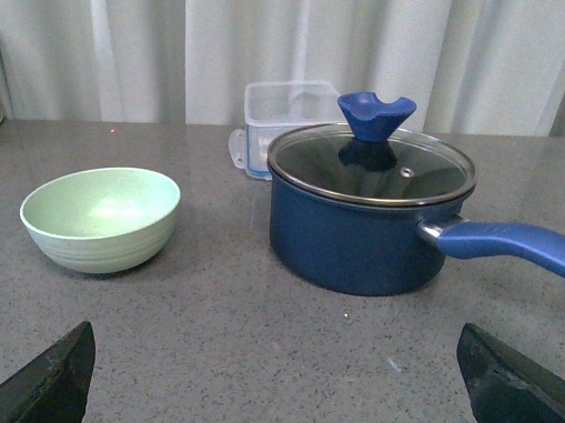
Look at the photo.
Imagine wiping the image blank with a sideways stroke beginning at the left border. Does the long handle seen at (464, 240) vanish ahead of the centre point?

no

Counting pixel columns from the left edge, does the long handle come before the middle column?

no

